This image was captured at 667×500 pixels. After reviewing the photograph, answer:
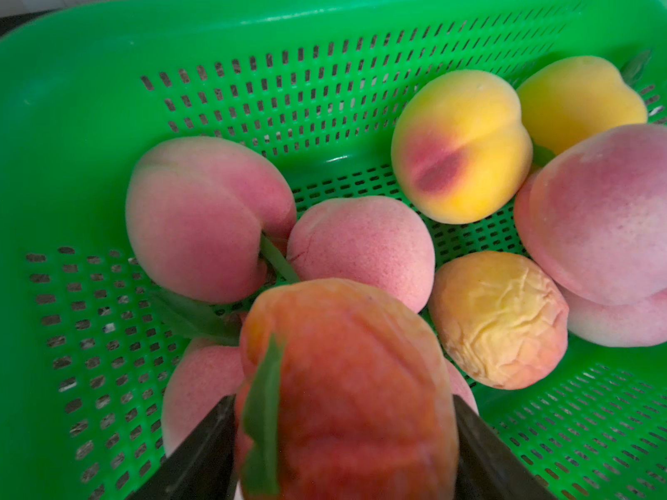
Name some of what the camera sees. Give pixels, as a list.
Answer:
- orange-red peach [345,390]

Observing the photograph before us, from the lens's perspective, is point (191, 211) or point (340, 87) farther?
point (340, 87)

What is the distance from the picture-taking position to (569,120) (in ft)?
0.547

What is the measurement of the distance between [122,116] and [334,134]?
0.362 feet

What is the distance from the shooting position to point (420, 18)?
13.1 centimetres

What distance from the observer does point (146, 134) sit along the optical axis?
0.129 metres

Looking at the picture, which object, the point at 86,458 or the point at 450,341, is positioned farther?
the point at 450,341

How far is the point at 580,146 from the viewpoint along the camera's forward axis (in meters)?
0.135

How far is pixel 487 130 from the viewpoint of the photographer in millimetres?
141

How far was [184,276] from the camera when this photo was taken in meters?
0.120

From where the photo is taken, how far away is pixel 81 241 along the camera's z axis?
0.118 m

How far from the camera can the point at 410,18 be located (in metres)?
0.130

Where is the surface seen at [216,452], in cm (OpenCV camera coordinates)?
(-3.1, 5.0, 7.6)

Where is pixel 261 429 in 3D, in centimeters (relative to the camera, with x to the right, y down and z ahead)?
(-1.6, 3.8, 6.4)

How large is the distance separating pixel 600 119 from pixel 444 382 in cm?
18.6

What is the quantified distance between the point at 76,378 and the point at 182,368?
3.3cm

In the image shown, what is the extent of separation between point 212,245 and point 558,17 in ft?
0.741
